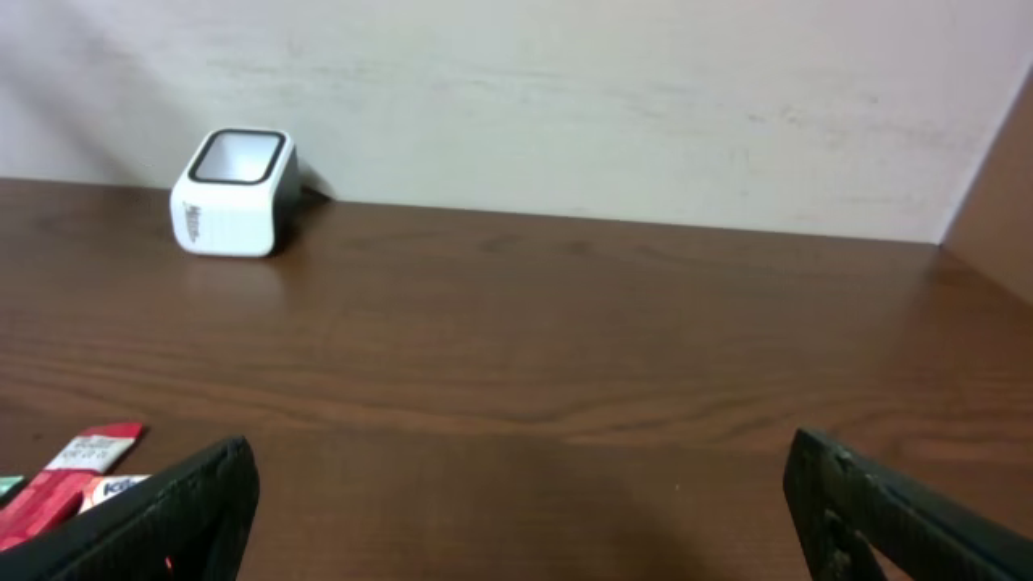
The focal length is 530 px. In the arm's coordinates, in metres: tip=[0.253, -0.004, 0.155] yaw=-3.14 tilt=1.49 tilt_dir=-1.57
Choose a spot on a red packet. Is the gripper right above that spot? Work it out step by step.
Red packet: at (44, 505)
Going straight down, the gripper lands: below the picture
Gap right in the picture ≈ -0.215 m
Gap up in the picture ≈ 0.096 m
Picture right, in the arm's axes = (cos(yaw), sin(yaw)) = (cos(-3.14), sin(-3.14)) = (-1.000, -0.002)
Picture up, in the arm's axes = (-sin(yaw), cos(yaw)) = (0.002, -1.000)
Move = gap right * picture right + gap up * picture up = -0.215 * (-1.000, -0.002) + 0.096 * (0.002, -1.000) = (0.215, -0.096) m
Goal = tip + move = (0.253, -0.004) + (0.215, -0.096) = (0.468, -0.100) m
Distance to move = sqrt(0.215^2 + (-0.096)^2) = 0.235 m
Lined up (within 0.02 m)? 0.235 >= 0.02, so no
